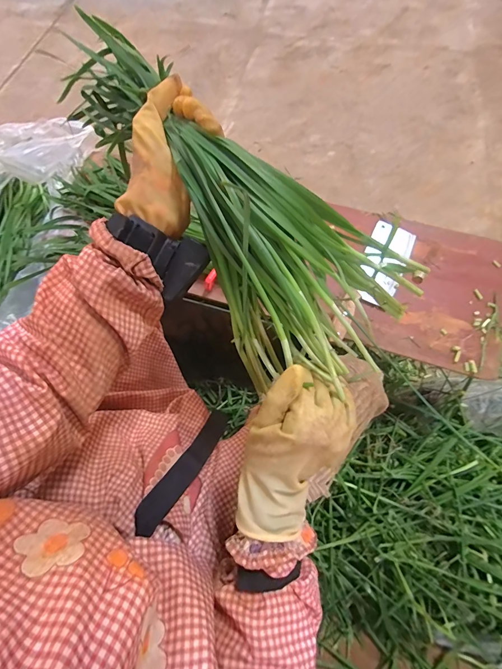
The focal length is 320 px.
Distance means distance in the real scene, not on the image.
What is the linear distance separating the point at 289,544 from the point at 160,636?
0.120 metres

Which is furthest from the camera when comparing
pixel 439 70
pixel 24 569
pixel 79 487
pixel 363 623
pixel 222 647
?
pixel 439 70

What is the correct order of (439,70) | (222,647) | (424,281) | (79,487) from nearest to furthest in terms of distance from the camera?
(222,647) → (79,487) → (424,281) → (439,70)

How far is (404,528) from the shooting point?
634 millimetres

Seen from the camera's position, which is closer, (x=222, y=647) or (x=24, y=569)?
(x=24, y=569)

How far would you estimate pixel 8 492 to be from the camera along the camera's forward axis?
259 mm

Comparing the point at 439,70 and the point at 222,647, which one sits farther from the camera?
the point at 439,70

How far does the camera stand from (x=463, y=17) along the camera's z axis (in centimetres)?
152.5

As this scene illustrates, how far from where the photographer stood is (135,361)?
0.540 meters

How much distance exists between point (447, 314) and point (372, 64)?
4.728 feet

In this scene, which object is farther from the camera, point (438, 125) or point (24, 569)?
point (438, 125)

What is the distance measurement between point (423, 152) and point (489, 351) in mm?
972

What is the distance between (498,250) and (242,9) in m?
1.839

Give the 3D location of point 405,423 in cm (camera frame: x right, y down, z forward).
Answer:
(33.0, 18.9, 69.4)

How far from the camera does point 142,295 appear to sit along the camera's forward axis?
0.295 meters

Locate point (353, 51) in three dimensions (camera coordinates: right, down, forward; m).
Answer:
(0.470, -1.304, 1.427)

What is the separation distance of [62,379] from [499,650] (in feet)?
3.190

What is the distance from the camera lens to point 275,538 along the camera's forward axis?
0.288 metres

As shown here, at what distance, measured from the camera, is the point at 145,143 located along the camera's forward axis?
28.7cm

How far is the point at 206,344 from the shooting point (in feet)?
2.819

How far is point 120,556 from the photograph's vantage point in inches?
9.51

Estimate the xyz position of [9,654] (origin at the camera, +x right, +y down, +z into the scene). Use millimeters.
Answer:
(-126, 165, 165)

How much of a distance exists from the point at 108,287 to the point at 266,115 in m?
1.330
